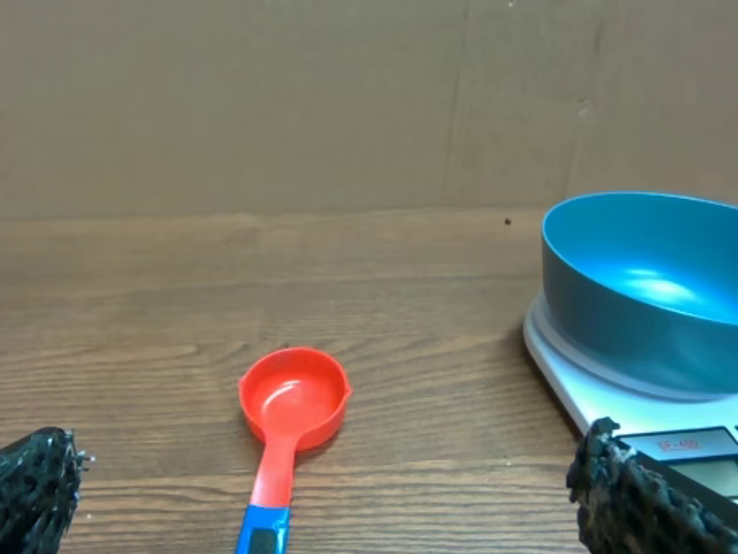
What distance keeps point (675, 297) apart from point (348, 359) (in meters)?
0.240

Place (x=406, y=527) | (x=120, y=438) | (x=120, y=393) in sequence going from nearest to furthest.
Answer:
(x=406, y=527)
(x=120, y=438)
(x=120, y=393)

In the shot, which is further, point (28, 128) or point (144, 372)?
point (28, 128)

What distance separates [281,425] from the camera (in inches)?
12.12

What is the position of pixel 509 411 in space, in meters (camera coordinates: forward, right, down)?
(0.345, 0.090, 0.086)

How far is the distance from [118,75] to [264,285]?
27.3 centimetres

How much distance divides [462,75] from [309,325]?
0.324 meters

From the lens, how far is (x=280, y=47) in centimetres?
52.5

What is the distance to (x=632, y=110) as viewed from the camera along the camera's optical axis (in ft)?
1.975

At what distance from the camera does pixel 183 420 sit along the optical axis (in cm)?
32.6

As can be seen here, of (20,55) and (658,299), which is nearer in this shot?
(658,299)

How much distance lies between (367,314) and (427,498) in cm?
17.7

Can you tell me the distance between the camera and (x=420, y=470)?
301 mm

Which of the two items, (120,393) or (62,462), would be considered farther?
(120,393)

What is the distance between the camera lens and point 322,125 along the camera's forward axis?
1.867 feet

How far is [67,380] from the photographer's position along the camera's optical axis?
0.354m

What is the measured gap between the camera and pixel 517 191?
63.5cm

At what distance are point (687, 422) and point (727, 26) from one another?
18.59 inches

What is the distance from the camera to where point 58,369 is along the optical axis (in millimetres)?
364

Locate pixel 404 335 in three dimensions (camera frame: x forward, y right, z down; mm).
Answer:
(412, 27, 45)

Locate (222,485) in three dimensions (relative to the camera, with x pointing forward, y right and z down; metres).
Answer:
(0.286, -0.082, 0.116)

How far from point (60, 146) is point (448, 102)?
1.393ft

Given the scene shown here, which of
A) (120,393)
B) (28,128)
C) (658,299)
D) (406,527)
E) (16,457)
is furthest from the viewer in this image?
(28,128)
